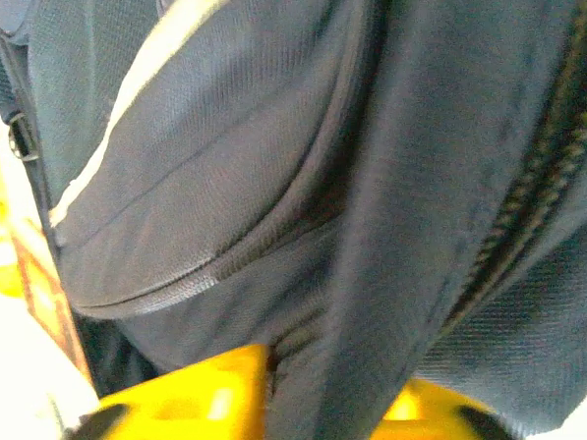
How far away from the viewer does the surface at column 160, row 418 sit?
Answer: approx. 61 mm
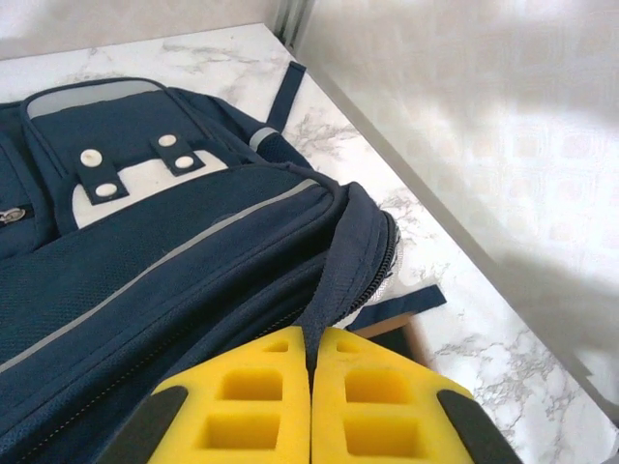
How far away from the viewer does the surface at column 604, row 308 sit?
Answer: approx. 431 mm
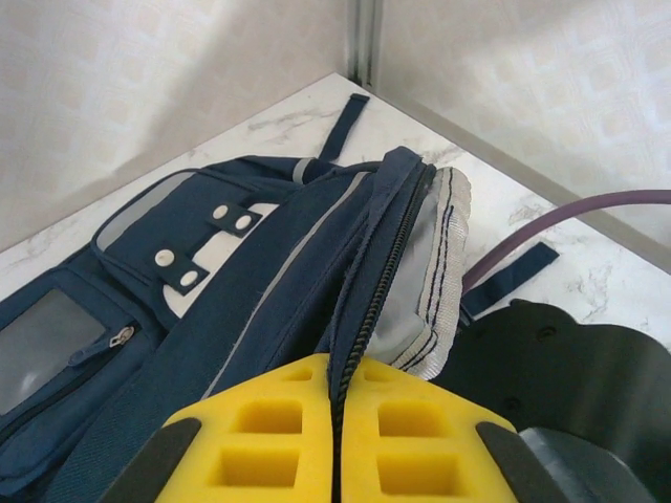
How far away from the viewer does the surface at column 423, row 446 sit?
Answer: approx. 58 mm
